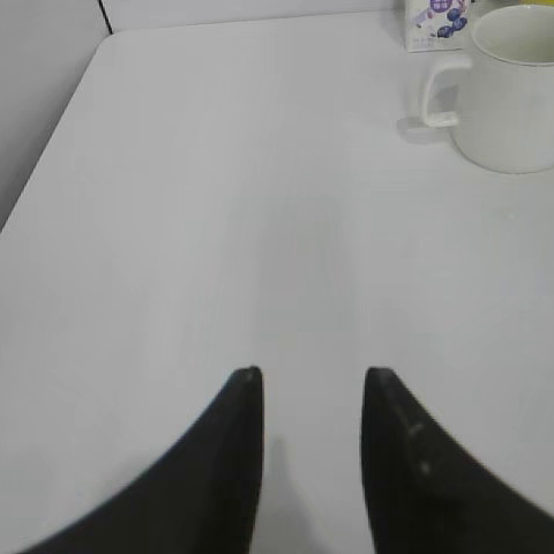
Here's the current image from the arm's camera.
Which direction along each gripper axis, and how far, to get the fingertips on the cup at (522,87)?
0.137 m right, 0.044 m up, 0.273 m forward
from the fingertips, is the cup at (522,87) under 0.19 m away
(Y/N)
N
